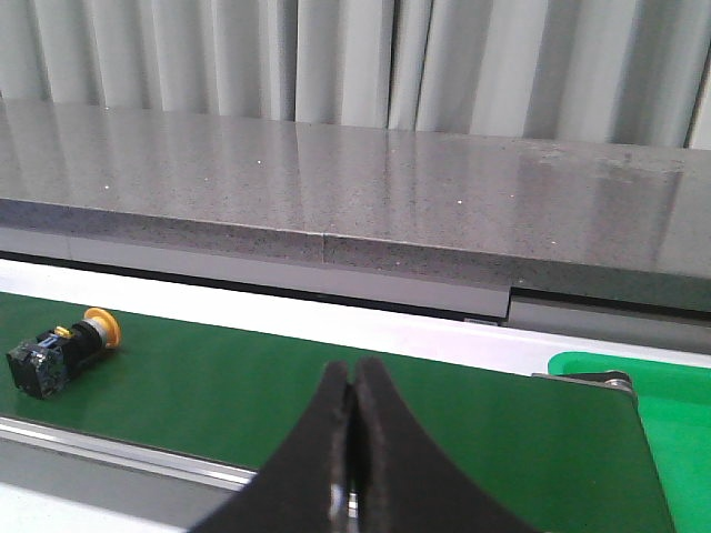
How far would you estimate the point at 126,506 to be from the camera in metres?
0.41

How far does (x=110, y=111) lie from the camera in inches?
50.92

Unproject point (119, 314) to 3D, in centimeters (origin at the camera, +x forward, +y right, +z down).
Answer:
(52.4, -22.2, 5.8)

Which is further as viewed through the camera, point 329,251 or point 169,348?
point 329,251

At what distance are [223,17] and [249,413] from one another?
3.427ft

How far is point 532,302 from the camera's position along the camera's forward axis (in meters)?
0.64

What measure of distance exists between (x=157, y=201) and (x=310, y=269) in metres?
0.23

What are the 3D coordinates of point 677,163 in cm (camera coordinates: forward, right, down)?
(100.8, 59.3, -16.4)

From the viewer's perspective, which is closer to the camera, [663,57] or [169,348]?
[169,348]

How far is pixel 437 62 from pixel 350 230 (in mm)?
609

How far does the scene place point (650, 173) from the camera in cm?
93.7

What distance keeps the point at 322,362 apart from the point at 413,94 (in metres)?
0.85

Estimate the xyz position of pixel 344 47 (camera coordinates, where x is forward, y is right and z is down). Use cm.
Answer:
(117.4, -1.5, -44.1)

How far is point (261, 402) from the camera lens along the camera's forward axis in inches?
16.11

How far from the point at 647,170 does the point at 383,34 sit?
564mm

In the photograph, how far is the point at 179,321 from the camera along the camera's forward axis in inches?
20.12

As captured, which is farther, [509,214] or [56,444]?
[509,214]

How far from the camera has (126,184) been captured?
79.4 cm

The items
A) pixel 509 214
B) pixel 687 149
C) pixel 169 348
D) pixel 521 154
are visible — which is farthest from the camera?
pixel 687 149

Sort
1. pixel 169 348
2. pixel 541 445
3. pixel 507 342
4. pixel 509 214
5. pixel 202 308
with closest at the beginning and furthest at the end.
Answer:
pixel 541 445
pixel 169 348
pixel 507 342
pixel 202 308
pixel 509 214

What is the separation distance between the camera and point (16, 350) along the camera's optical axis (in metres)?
0.41

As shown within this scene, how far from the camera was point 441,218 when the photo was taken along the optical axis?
71.0 cm

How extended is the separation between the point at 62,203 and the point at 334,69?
2.282 feet
